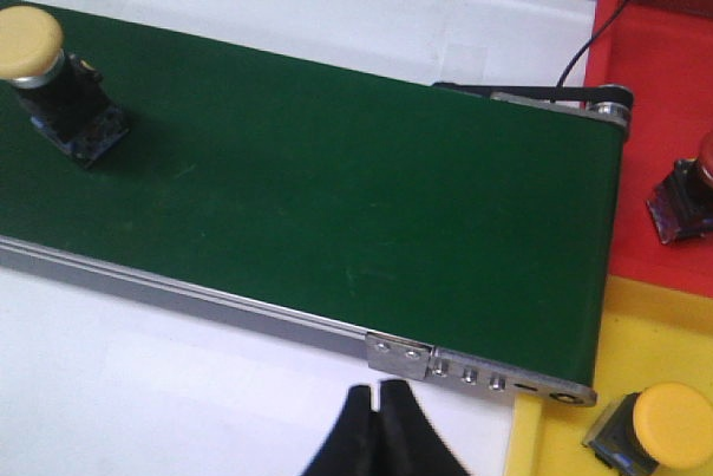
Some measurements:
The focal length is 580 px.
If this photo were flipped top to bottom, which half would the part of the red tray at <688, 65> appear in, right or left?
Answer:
right
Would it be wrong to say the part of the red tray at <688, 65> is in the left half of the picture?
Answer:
yes
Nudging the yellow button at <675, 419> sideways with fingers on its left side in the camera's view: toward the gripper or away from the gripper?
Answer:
away from the gripper
